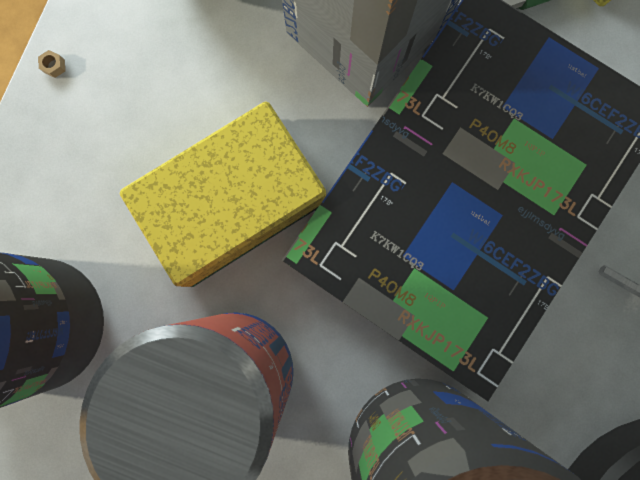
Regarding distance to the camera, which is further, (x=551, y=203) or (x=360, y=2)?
(x=551, y=203)

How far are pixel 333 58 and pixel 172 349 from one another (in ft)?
0.616

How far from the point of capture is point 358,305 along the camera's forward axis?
272 millimetres

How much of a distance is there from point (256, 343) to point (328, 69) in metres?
0.177

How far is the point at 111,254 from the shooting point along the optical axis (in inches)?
11.75

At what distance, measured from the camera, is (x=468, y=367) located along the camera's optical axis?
268 mm

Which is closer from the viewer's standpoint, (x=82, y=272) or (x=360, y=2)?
(x=360, y=2)

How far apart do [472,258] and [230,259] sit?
0.431 ft

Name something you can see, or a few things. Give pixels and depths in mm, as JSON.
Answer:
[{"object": "sponge", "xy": [224, 196], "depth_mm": 270}, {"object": "can", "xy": [188, 402], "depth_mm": 170}]

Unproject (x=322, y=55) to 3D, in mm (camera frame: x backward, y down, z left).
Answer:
(-295, -106, -1)

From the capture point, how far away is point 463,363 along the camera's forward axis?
268 millimetres

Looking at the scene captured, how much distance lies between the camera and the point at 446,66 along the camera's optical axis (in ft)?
0.936

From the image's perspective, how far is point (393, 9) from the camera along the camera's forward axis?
0.668ft

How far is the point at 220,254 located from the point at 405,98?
13.2cm

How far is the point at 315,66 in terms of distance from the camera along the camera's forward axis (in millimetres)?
309

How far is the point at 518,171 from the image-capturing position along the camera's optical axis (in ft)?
0.914

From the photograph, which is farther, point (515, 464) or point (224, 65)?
point (224, 65)

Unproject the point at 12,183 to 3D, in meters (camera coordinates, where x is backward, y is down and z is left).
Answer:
(-0.303, -0.034, 0.182)
